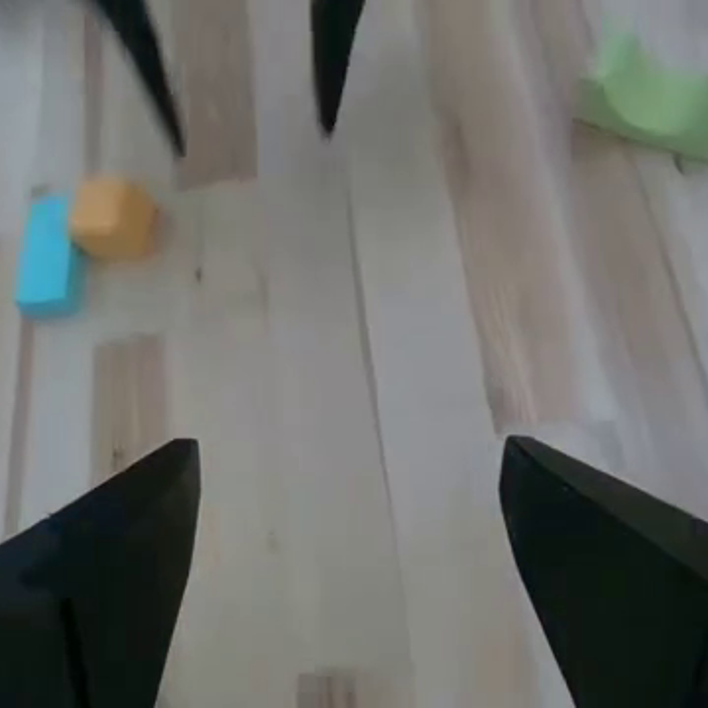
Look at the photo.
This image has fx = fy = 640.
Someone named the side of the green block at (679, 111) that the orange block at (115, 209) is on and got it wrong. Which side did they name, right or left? Right.
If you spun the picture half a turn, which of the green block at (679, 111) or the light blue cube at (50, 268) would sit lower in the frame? The green block.
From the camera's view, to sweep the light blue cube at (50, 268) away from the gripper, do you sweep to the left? Yes.
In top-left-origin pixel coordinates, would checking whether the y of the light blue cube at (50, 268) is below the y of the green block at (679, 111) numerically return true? No.
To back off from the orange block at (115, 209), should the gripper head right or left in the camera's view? Right.
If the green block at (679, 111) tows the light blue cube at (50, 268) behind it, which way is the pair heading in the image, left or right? Right.
